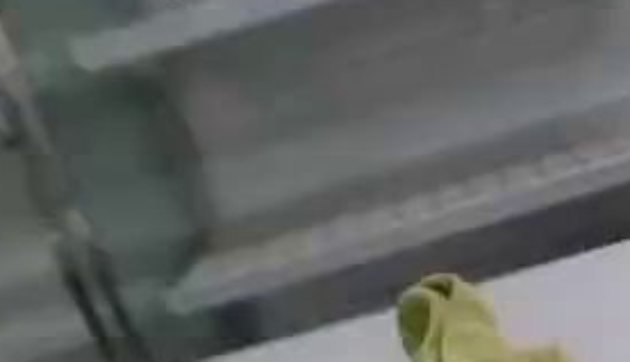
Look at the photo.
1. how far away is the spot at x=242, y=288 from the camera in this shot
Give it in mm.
Approx. 1133 millimetres
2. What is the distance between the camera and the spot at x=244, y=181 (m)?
Approx. 1.472 metres
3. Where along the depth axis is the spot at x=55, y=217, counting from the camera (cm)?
Approx. 102.7 centimetres
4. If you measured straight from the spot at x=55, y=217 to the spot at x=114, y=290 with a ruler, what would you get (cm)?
Approx. 11.7 centimetres
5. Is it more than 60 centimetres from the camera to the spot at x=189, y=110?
Yes
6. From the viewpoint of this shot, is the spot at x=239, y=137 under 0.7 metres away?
No
